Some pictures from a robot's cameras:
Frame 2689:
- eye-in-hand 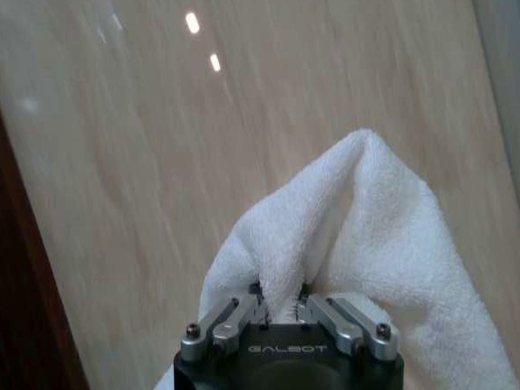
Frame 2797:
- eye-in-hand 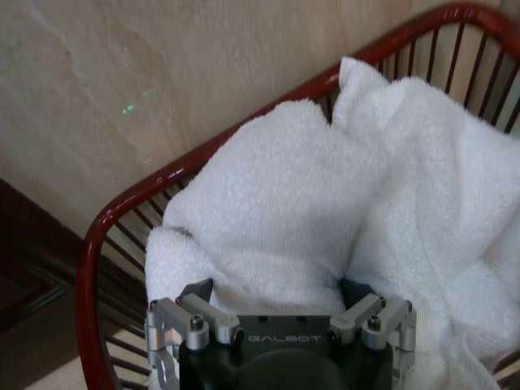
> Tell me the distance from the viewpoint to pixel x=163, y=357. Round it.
14 centimeters
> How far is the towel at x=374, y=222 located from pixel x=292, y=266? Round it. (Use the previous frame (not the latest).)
6 centimeters
